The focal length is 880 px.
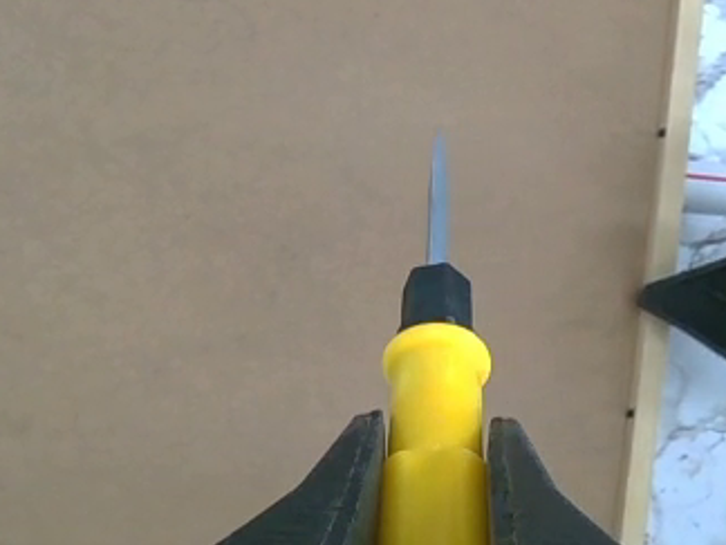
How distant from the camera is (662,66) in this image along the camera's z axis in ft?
1.443

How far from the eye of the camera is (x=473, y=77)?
15.94 inches

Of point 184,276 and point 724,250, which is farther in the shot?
point 724,250

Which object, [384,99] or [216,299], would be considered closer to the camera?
[216,299]

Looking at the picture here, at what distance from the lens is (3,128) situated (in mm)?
336

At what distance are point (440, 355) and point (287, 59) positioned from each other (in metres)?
0.251

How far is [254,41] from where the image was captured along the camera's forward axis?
1.217 ft

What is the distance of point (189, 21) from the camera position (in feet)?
1.192

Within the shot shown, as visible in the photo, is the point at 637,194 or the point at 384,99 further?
the point at 637,194

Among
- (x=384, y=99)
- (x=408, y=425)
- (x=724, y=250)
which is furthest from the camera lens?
(x=724, y=250)

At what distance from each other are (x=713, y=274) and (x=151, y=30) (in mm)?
263

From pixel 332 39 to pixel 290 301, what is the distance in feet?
0.371

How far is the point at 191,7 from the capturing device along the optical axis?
0.365 m

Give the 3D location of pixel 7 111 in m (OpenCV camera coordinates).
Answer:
(-0.126, -0.057, 0.338)

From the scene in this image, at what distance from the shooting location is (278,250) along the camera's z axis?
1.195 ft

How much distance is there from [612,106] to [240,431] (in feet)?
0.774

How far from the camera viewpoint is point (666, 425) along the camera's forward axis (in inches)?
18.24

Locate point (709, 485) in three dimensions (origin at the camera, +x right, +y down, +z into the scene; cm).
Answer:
(19.4, 11.9, 46.8)

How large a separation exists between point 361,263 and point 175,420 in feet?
0.323

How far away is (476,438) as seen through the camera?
136 millimetres

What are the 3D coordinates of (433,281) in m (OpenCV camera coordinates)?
(0.013, 0.002, 0.164)

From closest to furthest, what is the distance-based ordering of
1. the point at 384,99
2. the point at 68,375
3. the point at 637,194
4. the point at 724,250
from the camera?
the point at 68,375
the point at 384,99
the point at 637,194
the point at 724,250

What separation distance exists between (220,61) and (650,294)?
224 mm
